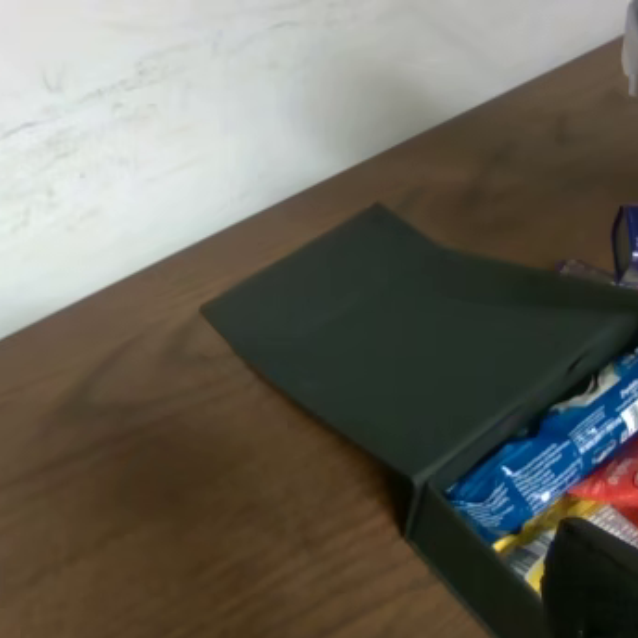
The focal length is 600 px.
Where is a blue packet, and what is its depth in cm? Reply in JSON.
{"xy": [536, 466], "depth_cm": 34.6}
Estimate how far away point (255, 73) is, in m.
0.49
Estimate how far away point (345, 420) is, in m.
0.38
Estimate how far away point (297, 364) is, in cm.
44.7
